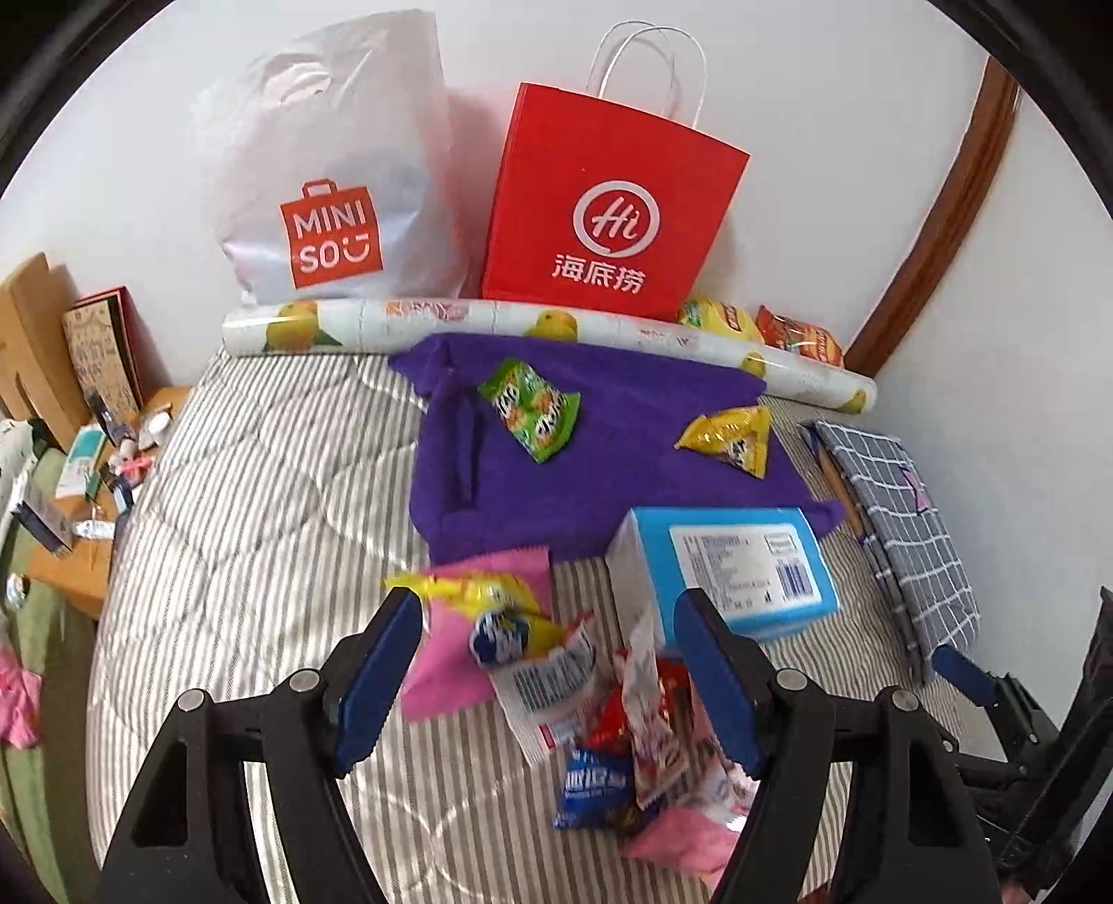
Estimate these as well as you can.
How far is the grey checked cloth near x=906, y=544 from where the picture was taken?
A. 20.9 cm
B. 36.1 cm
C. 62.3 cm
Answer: B
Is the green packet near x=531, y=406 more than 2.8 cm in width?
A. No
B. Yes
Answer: B
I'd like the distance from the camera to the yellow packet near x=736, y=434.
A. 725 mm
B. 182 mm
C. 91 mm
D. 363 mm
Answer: D
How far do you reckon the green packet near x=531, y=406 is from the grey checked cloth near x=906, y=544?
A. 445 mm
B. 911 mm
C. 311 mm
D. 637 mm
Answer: A
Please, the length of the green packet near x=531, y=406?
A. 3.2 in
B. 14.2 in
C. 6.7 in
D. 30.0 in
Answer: A
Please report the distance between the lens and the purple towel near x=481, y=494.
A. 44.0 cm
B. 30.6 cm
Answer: B
